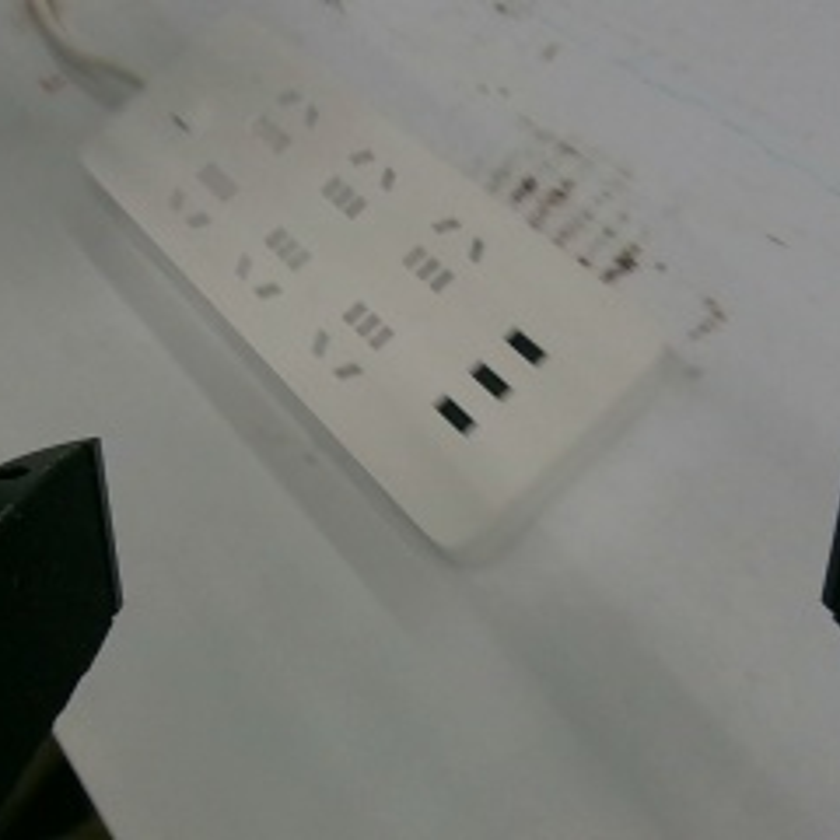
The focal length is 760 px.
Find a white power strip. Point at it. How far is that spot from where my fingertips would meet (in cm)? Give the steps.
Where the fingertips would meet: at (447, 463), depth ≈ 11.2 cm
White power strip: at (456, 351), depth ≈ 21.9 cm
Ahead = object depth - fingertip depth = 21.9 - 11.2 = 10.7 cm
Right of the fingertips ≈ 1.1 cm
Down from the fingertips ≈ -2.6 cm
Straight-line distance = √(ahead² + right² + down²) = √(10.7² + 1.1² + (-2.6)²) = 11.1 cm
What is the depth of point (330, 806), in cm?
21.7
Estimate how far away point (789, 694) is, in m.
0.198
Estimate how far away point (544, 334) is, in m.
0.213
